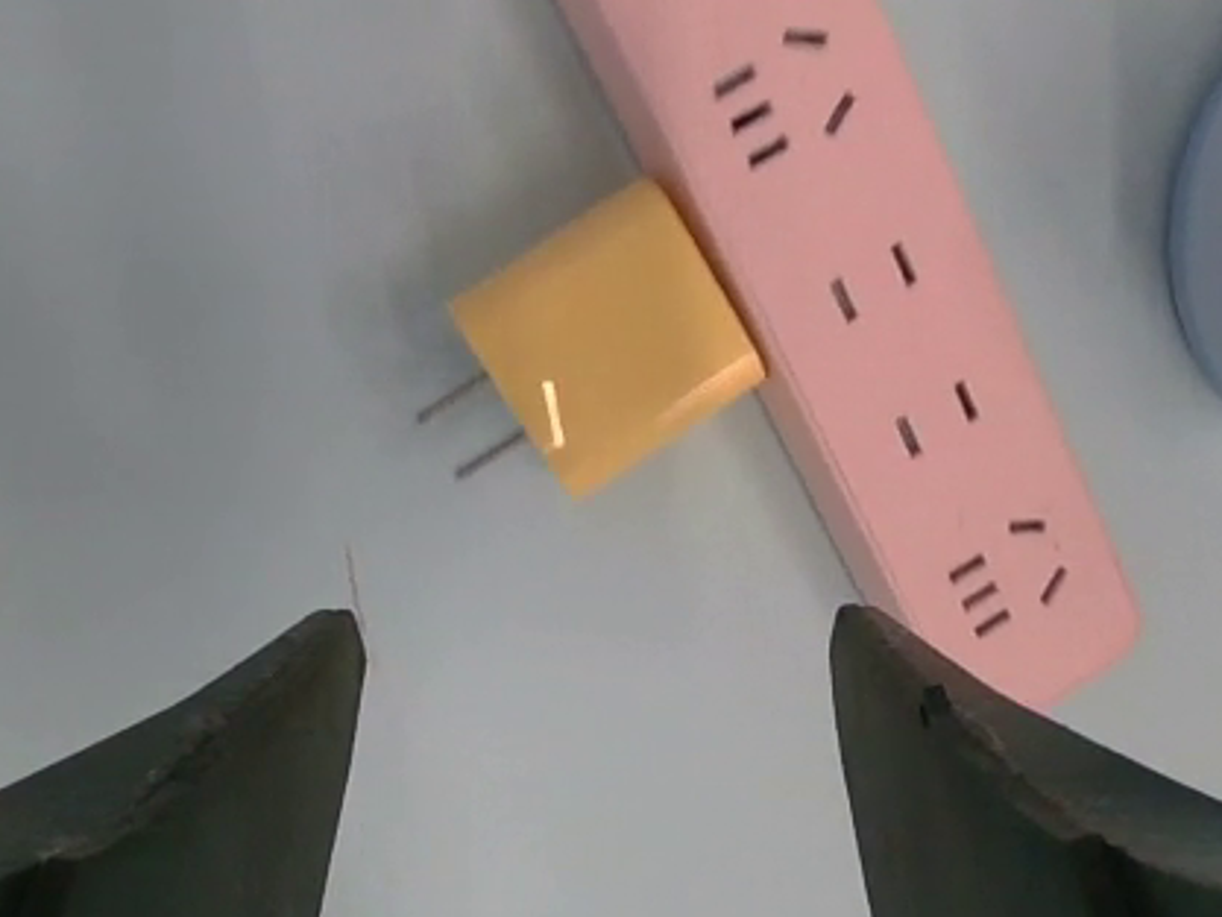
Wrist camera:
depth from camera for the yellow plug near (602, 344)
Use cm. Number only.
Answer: 19.7
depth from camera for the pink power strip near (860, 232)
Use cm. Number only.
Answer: 19.8
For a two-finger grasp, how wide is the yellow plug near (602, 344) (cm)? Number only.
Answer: 4.1
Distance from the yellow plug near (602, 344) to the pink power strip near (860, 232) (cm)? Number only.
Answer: 4.9
